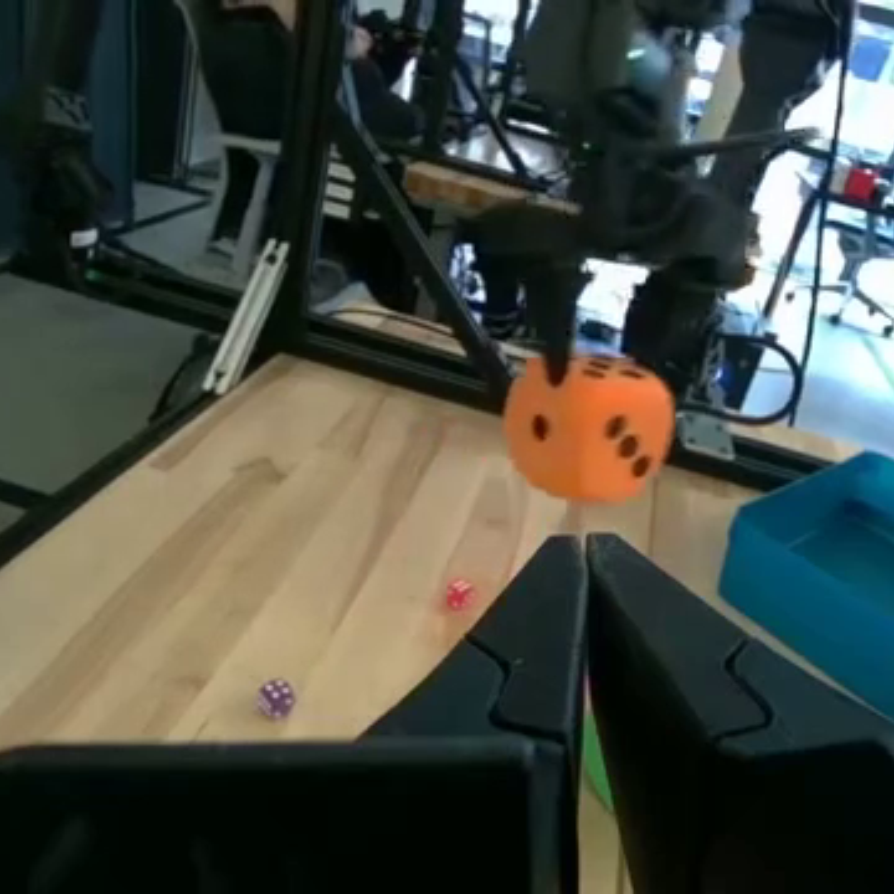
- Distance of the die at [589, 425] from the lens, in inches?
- roughly 18.9 inches
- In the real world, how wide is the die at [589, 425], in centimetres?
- roughly 10.6 centimetres
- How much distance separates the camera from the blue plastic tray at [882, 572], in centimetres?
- roughly 68.7 centimetres
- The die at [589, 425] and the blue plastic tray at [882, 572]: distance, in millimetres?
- roughly 360 millimetres
